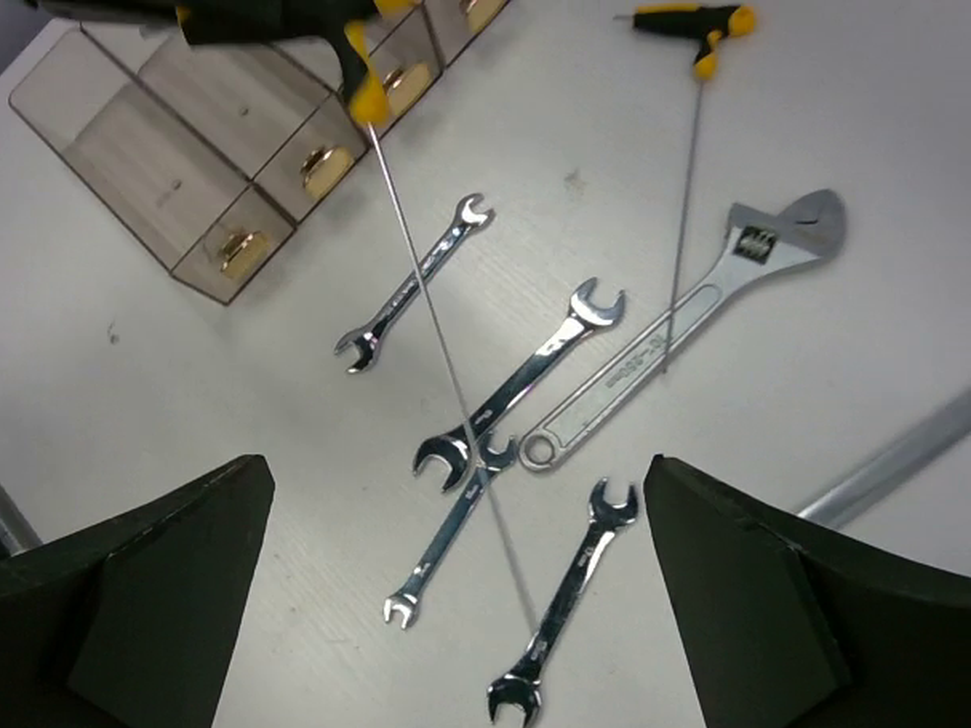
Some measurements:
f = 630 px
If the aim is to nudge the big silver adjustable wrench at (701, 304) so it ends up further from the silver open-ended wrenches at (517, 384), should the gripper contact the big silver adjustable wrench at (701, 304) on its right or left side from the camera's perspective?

Left

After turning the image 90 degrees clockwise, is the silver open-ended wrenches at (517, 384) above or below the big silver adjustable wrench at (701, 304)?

Above

